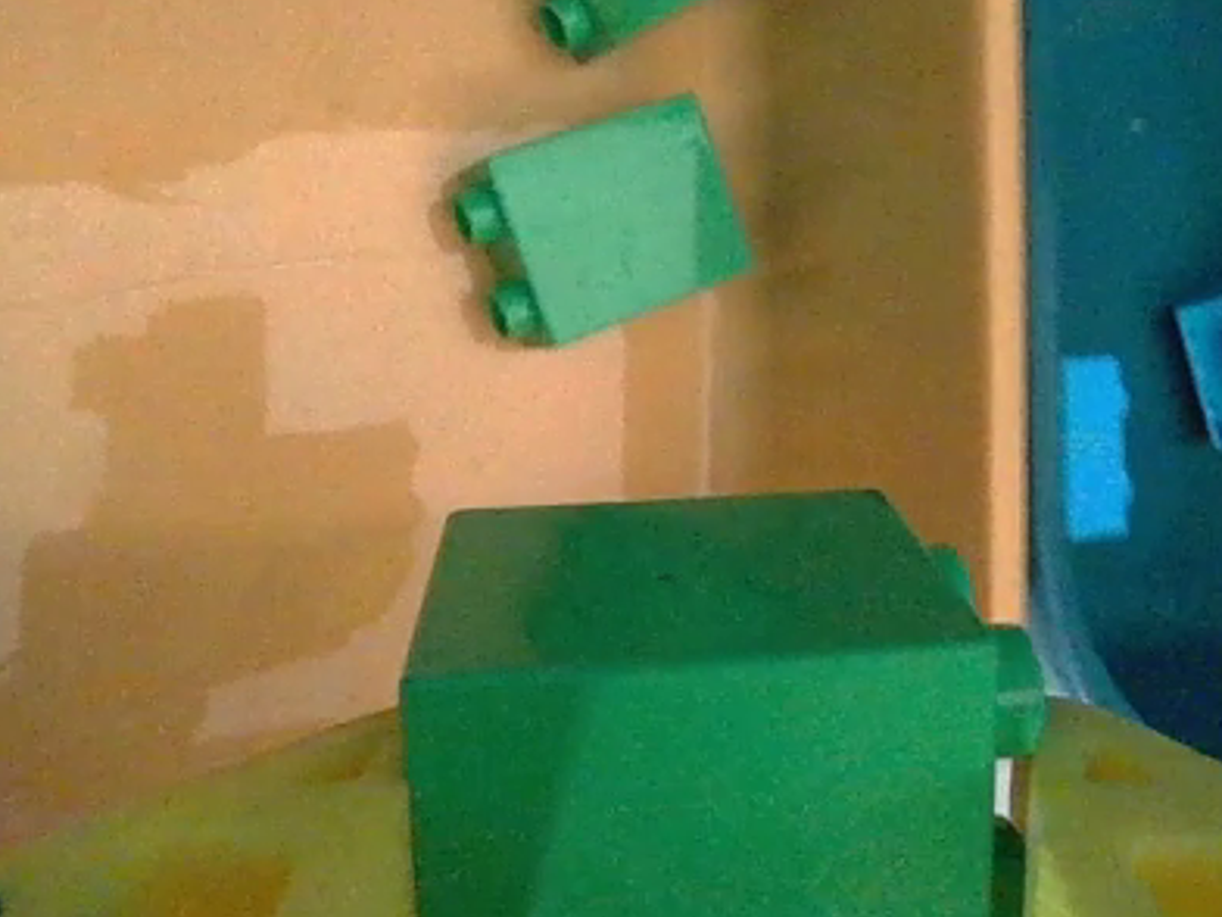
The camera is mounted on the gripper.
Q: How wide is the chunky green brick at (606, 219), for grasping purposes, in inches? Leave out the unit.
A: 1.6
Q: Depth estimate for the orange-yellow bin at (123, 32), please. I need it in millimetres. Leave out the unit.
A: 178
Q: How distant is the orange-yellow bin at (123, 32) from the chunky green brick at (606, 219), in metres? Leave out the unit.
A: 0.077
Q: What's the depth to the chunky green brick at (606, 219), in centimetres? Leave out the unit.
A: 19.4
